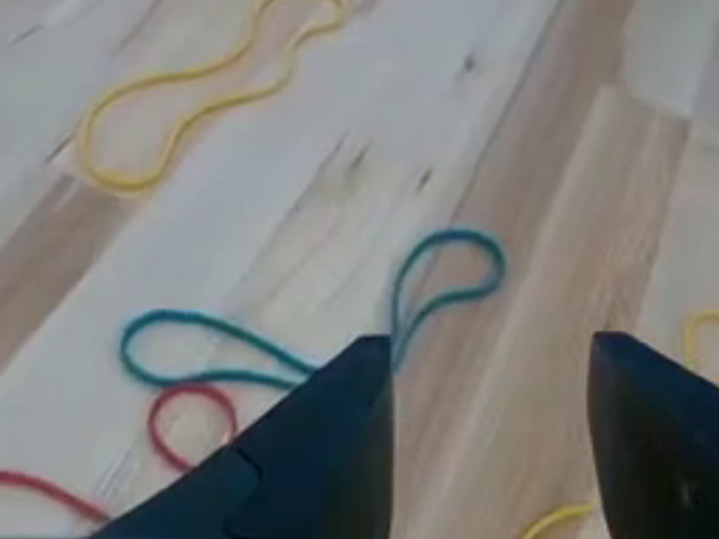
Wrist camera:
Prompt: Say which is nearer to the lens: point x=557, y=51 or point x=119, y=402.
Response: Point x=119, y=402.

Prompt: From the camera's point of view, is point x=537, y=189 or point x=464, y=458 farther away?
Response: Point x=537, y=189.

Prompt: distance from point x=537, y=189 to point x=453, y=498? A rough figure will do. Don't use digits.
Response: Fourteen centimetres.

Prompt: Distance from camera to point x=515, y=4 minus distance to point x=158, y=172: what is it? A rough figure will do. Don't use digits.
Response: Eleven centimetres.

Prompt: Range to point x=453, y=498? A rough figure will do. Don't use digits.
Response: Twenty-eight centimetres.

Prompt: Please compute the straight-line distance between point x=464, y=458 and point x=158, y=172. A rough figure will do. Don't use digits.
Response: Fifteen centimetres.

